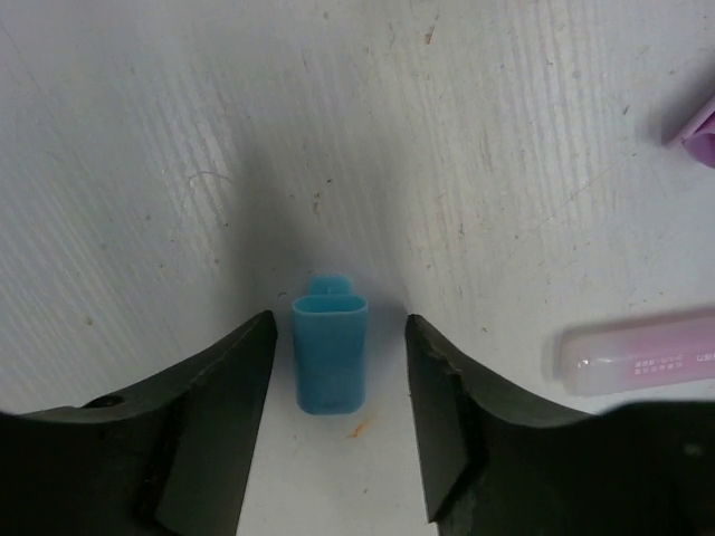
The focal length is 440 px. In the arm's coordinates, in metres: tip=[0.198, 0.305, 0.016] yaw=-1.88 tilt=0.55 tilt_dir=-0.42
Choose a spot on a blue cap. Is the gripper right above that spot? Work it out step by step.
Blue cap: at (330, 357)
Spot straight below the gripper: (339, 323)
Error right in the image: about -0.004 m
Error up in the image: about -0.005 m
Image right, in the arm's axes = (cos(yaw), sin(yaw)) = (cos(-1.88), sin(-1.88)) = (-0.304, -0.953)
Image up, in the arm's axes = (-sin(yaw), cos(yaw)) = (0.953, -0.304)
Move = error right * image right + error up * image up = -0.004 * (-0.304, -0.953) + (-0.005) * (0.953, -0.304) = (-0.004, 0.005) m
Target = tip + move = (0.198, 0.305) + (-0.004, 0.005) = (0.194, 0.310) m
Distance to move = sqrt((-0.004)^2 + 0.005^2) = 0.006 m
Lined up (within 0.02 m)? 0.006 < 0.02, so yes
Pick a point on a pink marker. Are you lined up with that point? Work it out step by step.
Pink marker: at (637, 354)
Spot straight below the gripper: (339, 323)
Error right in the image: about 0.103 m
Error up in the image: about -0.009 m
Image right, in the arm's axes = (cos(yaw), sin(yaw)) = (cos(-1.88), sin(-1.88)) = (-0.304, -0.953)
Image up, in the arm's axes = (-sin(yaw), cos(yaw)) = (0.953, -0.304)
Move = error right * image right + error up * image up = 0.103 * (-0.304, -0.953) + (-0.009) * (0.953, -0.304) = (-0.040, -0.095) m
Target = tip + move = (0.198, 0.305) + (-0.040, -0.095) = (0.158, 0.210) m
Distance to move = sqrt((-0.040)^2 + (-0.095)^2) = 0.103 m
Lined up (within 0.02 m)? 0.103 >= 0.02, so no
